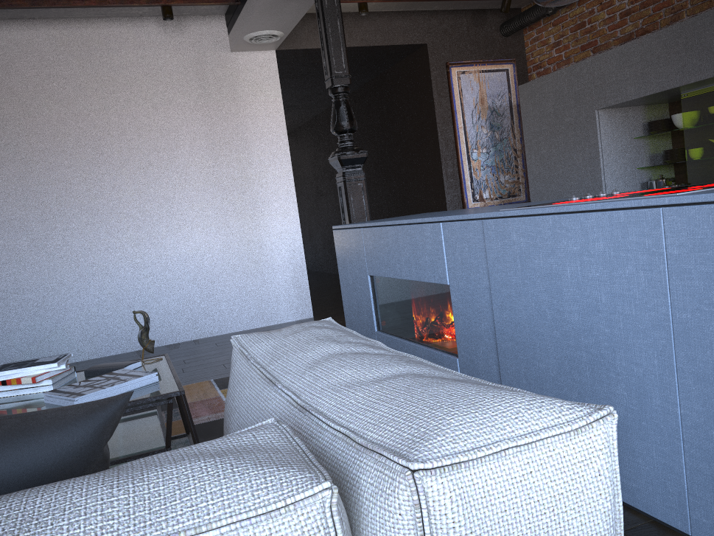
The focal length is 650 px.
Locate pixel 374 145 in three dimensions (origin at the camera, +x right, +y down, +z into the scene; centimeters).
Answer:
(21, -148, 792)

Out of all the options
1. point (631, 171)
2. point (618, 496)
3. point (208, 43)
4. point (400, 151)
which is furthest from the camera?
point (400, 151)

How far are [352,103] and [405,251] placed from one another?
586cm

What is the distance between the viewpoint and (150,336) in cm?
553

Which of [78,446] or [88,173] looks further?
[88,173]

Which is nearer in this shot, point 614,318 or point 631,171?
point 614,318

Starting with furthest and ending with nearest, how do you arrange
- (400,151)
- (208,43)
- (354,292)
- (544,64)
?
(400,151)
(544,64)
(208,43)
(354,292)

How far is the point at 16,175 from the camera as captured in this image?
515 cm

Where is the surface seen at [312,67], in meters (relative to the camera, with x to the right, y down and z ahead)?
(-0.45, -2.04, 6.68)

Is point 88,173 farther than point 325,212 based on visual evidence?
No

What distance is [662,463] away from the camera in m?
1.63

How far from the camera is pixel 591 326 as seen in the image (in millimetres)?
1808

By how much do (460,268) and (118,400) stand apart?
5.67ft

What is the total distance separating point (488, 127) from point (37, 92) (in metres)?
4.06

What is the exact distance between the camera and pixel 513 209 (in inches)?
84.3

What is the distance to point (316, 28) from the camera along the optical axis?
19.5 feet

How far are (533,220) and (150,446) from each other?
1.49 m

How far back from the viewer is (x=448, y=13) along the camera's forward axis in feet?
21.0

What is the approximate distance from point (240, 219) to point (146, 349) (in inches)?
126

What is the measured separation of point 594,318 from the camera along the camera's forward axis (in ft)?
5.88

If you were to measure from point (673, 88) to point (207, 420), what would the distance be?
3.55 meters

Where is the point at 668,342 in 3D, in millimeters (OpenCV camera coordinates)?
(744, 178, 1554)

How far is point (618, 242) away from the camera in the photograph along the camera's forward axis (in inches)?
65.4
